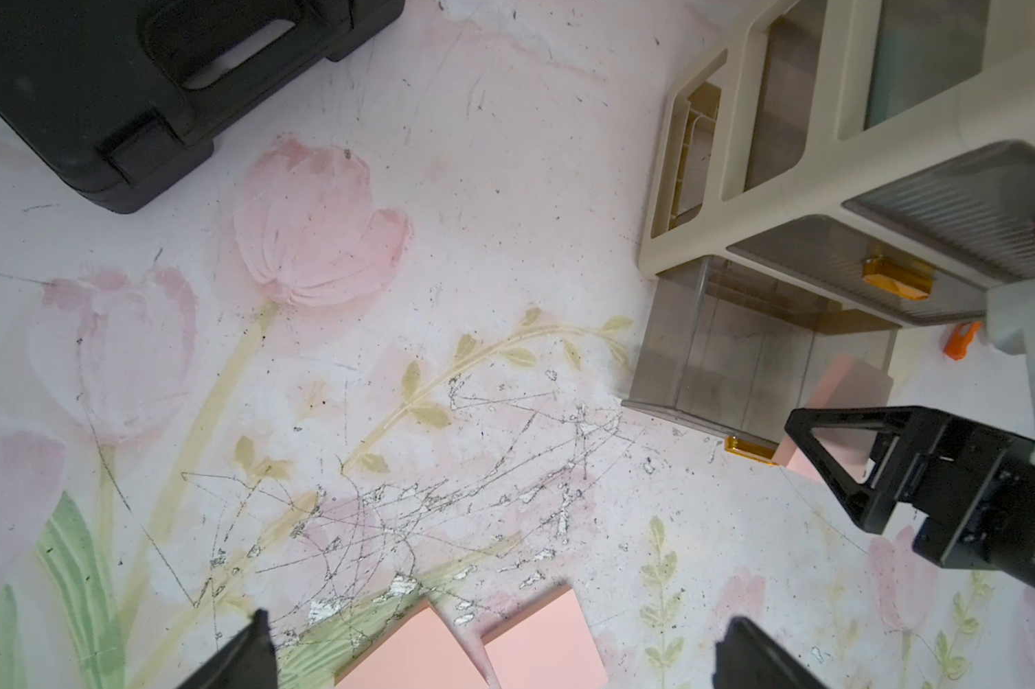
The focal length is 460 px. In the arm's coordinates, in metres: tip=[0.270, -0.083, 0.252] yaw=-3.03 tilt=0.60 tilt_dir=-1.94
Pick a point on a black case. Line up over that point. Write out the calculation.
Black case: at (79, 58)
Where the gripper would land: (395, 483)
Error right in the picture: about -0.155 m
Error up in the picture: about 0.204 m
Picture right, in the arm's axes = (cos(yaw), sin(yaw)) = (cos(-3.03), sin(-3.03)) = (-0.994, -0.111)
Picture up, in the arm's axes = (-sin(yaw), cos(yaw)) = (0.111, -0.994)
Move = error right * picture right + error up * picture up = -0.155 * (-0.994, -0.111) + 0.204 * (0.111, -0.994) = (0.177, -0.186) m
Goal = tip + move = (0.270, -0.083) + (0.177, -0.186) = (0.447, -0.269) m
Distance to move = sqrt(0.177^2 + (-0.186)^2) = 0.257 m
Lined up to begin with (within 0.02 m)? 0.257 >= 0.02, so no
